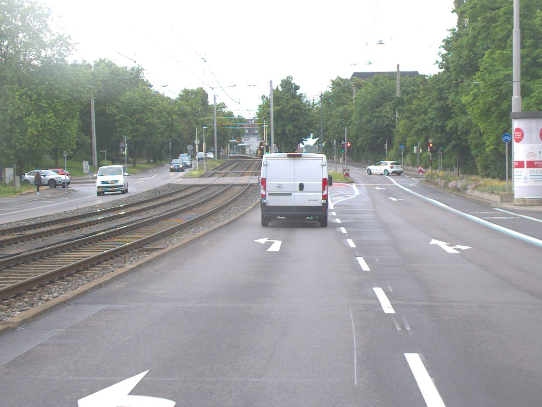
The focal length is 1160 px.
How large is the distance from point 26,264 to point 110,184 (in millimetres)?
57272

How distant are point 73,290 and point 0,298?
1007 millimetres

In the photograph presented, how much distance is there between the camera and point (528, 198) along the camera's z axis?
52.1 m

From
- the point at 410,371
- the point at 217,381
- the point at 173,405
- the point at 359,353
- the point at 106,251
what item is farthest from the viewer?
the point at 106,251

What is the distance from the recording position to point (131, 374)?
30.3 feet

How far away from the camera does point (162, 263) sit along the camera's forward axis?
20.6 meters

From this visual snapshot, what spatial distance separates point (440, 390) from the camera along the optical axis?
28.5ft

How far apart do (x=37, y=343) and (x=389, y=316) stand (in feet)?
13.8

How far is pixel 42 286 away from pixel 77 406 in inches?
345

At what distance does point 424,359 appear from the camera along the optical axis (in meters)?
10.1

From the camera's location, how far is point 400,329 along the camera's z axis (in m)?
12.2

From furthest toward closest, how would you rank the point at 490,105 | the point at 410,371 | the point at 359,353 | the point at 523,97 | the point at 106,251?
the point at 490,105 > the point at 523,97 > the point at 106,251 > the point at 359,353 > the point at 410,371

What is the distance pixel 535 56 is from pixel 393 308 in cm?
5444

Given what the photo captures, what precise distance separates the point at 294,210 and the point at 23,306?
1999 centimetres

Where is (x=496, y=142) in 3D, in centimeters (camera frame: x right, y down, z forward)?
(1436, -382, 7389)

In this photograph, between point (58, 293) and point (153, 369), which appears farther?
point (58, 293)

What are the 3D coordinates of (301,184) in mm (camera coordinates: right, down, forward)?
(907, -549, 33862)

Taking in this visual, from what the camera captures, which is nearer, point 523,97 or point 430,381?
point 430,381

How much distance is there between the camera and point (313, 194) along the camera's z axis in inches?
1334

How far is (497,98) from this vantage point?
66.4m

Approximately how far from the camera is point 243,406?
794cm

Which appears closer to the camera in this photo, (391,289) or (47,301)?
(47,301)

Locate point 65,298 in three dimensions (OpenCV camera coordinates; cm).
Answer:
(-249, 115, 1406)
